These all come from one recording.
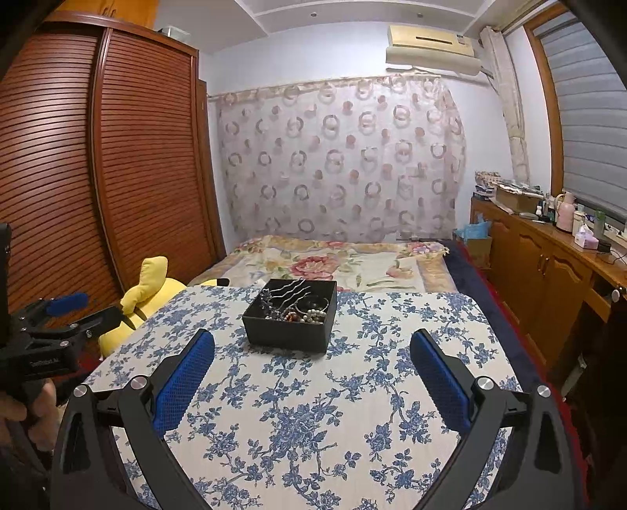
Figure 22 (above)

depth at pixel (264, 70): 1.74 metres.
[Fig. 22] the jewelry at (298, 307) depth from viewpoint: 0.44 metres.
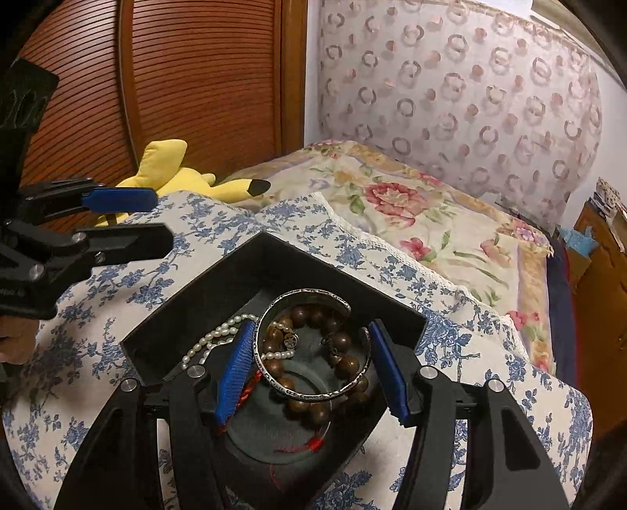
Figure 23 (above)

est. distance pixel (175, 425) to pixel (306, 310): 0.13 metres.
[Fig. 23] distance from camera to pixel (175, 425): 0.05 metres.
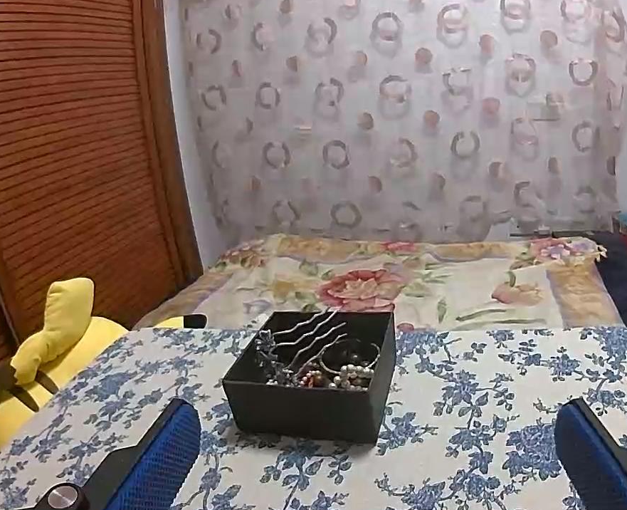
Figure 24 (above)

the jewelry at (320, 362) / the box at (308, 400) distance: 0.09 metres.
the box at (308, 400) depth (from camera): 0.33 metres.
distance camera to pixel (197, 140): 2.39 metres.
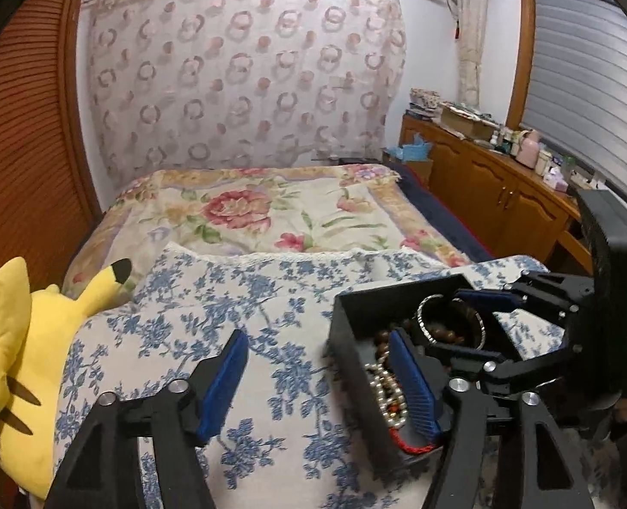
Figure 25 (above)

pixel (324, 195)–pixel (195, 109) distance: 1.21 metres.
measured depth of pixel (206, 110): 1.52 metres.
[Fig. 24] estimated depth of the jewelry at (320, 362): 0.42 metres.
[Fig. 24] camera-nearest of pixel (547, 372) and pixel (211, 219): Pixel (547, 372).
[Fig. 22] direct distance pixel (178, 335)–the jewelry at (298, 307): 0.24 metres.
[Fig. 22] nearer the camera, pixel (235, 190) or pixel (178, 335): Pixel (178, 335).
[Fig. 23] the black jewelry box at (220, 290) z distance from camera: 0.16 metres.
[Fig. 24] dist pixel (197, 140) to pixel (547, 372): 2.34 metres.
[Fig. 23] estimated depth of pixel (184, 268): 0.22 metres.
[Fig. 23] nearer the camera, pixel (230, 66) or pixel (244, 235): Pixel (244, 235).
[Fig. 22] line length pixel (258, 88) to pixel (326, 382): 2.44 metres.
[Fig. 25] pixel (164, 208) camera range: 0.89 metres.
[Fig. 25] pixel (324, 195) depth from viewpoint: 1.07 metres.
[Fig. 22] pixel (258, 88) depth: 1.81 metres.
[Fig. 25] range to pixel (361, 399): 0.16 metres.
